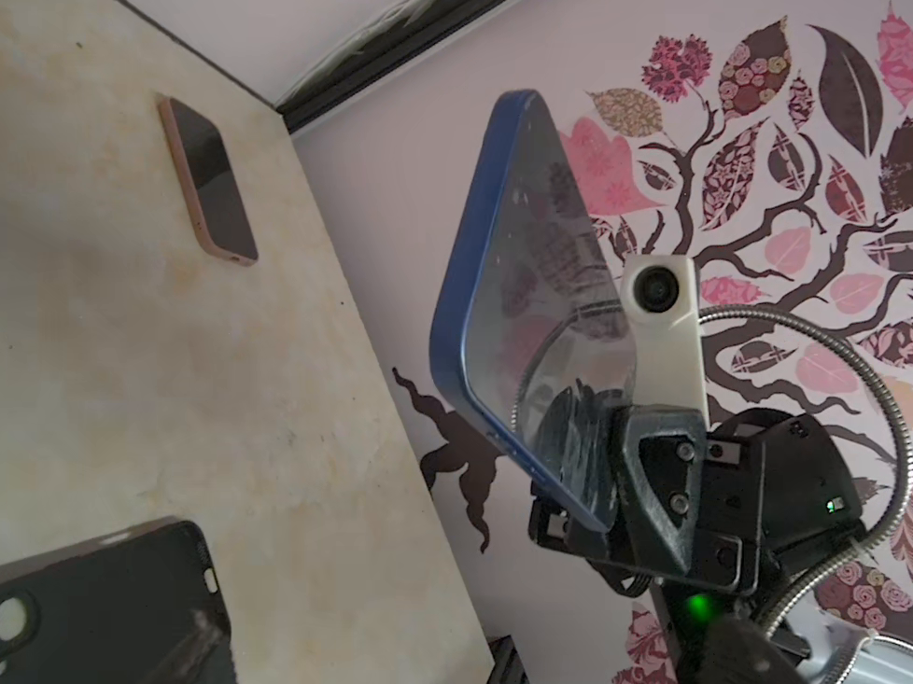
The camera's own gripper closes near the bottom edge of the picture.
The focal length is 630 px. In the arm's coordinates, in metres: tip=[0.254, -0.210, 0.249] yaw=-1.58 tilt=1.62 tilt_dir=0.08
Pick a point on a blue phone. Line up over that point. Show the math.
Blue phone: pixel (528, 316)
Going straight down, the gripper lands: below the picture
Offset right in the picture ≈ -0.018 m
Offset up in the picture ≈ 0.061 m
Picture right, in the arm's axes = (cos(yaw), sin(yaw)) = (cos(-1.58), sin(-1.58)) = (-0.009, -1.000)
Picture up, in the arm's axes = (-sin(yaw), cos(yaw)) = (1.000, -0.009)
Move = offset right · picture right + offset up · picture up = -0.018 · (-0.009, -1.000) + 0.061 · (1.000, -0.009) = (0.061, 0.017) m
Goal = tip + move = (0.254, -0.210) + (0.061, 0.017) = (0.315, -0.193) m
Length of the move = √(0.061² + 0.017²) = 0.063 m
Lined up to begin with (within 0.02 m)? 0.063 ≥ 0.02, so no
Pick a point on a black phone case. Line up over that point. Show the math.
Black phone case: pixel (83, 657)
Going straight down, the gripper lands: below the picture
Offset right in the picture ≈ 0.054 m
Offset up in the picture ≈ 0.148 m
Picture right, in the arm's axes = (cos(yaw), sin(yaw)) = (cos(-1.58), sin(-1.58)) = (-0.009, -1.000)
Picture up, in the arm's axes = (-sin(yaw), cos(yaw)) = (1.000, -0.009)
Move = offset right · picture right + offset up · picture up = 0.054 · (-0.009, -1.000) + 0.148 · (1.000, -0.009) = (0.148, -0.055) m
Goal = tip + move = (0.254, -0.210) + (0.148, -0.055) = (0.402, -0.265) m
Length of the move = √(0.148² + (-0.055)²) = 0.158 m
Lined up to begin with (within 0.02 m)? 0.158 ≥ 0.02, so no
